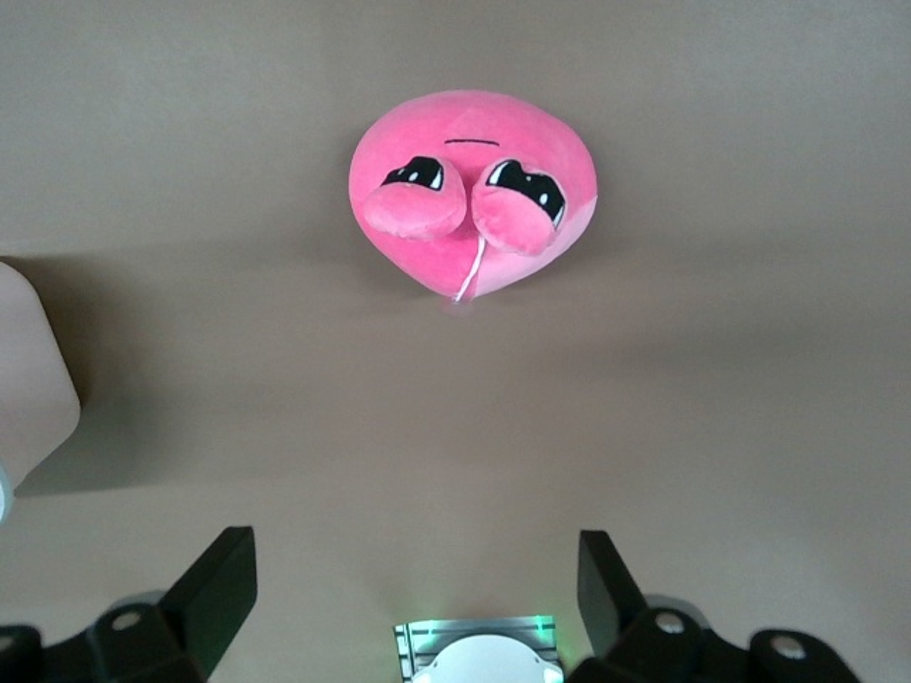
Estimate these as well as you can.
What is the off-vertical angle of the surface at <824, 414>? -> 90 degrees
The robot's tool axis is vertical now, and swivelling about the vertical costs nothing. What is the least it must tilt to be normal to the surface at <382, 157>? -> 54 degrees
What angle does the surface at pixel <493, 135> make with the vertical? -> 48 degrees
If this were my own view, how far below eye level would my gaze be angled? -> 70 degrees
